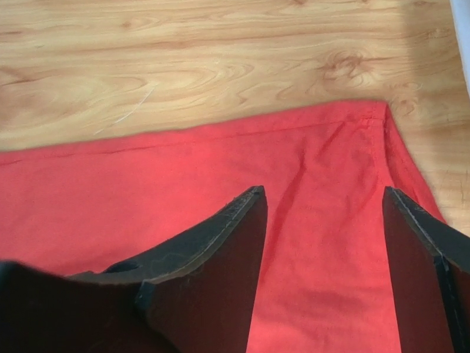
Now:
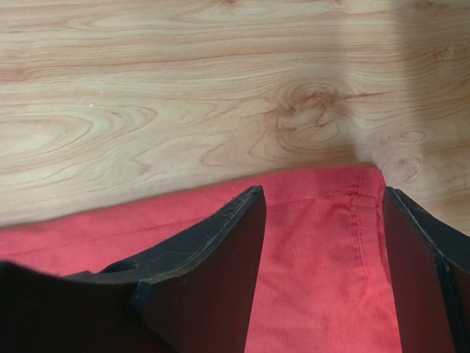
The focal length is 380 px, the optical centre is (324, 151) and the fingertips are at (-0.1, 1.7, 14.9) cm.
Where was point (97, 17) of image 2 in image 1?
[226, 13]
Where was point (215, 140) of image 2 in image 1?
[285, 84]
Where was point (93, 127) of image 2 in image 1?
[217, 75]
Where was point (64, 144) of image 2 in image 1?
[200, 84]
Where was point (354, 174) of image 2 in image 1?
[370, 106]
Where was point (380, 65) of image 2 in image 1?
[391, 40]
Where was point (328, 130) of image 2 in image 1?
[355, 80]
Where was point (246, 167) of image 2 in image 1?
[303, 101]
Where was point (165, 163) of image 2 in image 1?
[255, 97]
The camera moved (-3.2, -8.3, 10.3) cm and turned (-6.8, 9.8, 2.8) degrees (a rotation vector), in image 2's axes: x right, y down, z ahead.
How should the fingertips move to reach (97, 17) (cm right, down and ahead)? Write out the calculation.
Same point in image 1: (226, 13)
Lens distortion: small
Corrected for the turn = (226, 13) rotated by (6.8, -9.8, -2.8) degrees = (136, -45)
Disparity in y = -45 − 17 = -62 px
Pixels from centre = -45 − 151 = -196 px
Depth = (focal length × move down − pixels from centre × move ahead) ÷ disparity = (380 × (-8.3) − (-196) × 10.3) ÷ (-62) = (-3154 − (-2018.8)) ÷ (-62) = -1135.2 ÷ (-62) = 18.3 cm
Right of the camera ≈ -11.1 cm
Down from the camera ≈ -6.5 cm
Offset = (right, down, depth) − fingertips = (-11.1, -6.5, 18.3) − (-0.1, 1.7, 14.9) = (-11.0, -8.2, 3.4) cm
Between the fingers? no
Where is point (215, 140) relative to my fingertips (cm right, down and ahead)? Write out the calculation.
Same point in image 1: (285, 84)
Lens distortion: small
Corrected for the turn = (285, 84) rotated by (6.8, -9.8, -2.8) degrees = (211, 37)
Disparity in y = 37 − 140 = -103 px
Pixels from centre = 37 − 151 = -114 px
Depth = (focal length × move down − pixels from centre × move ahead) ÷ disparity = (380 × (-8.3) − (-114) × 10.3) ÷ (-103) = (-3154 − (-1174.2)) ÷ (-103) = -1979.8 ÷ (-103) = 19.2 cm
Right of the camera = (x − centre x) × depth ÷ focal length = (215 − 324) × 19.2 ÷ 380 = -5.5 cm
Down from the camera = (y − centre y) × depth ÷ focal length = (140 − 151) × 19.2 ÷ 380 = -0.6 cm
Offset = (right, down, depth) − fingertips = (-5.5, -0.6, 19.2) − (-0.1, 1.7, 14.9) = (-5.4, -2.3, 4.3) cm
Between the fingers? no
